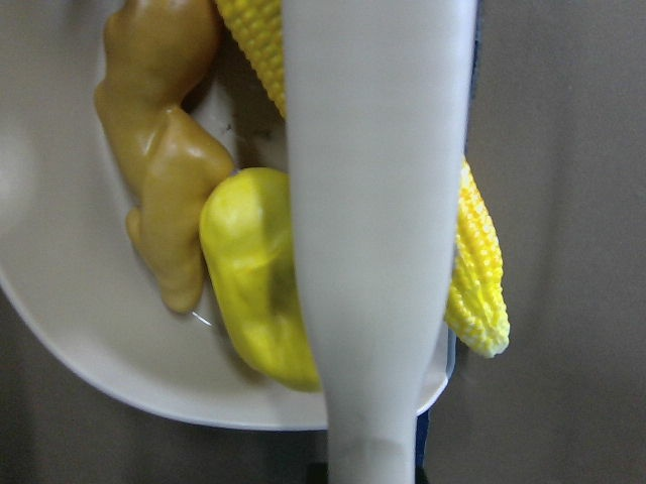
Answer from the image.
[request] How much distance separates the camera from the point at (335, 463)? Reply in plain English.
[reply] It's 0.112 meters away.
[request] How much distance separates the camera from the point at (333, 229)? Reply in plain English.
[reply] It's 0.096 meters away.
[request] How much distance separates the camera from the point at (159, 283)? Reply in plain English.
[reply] It's 0.210 meters away.
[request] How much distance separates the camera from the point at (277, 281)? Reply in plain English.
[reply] It's 0.163 meters away.
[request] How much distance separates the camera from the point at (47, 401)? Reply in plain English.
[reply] It's 0.257 meters away.
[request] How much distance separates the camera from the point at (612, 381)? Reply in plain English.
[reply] It's 0.210 meters away.
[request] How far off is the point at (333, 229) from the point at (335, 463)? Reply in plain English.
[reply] The distance is about 0.058 meters.
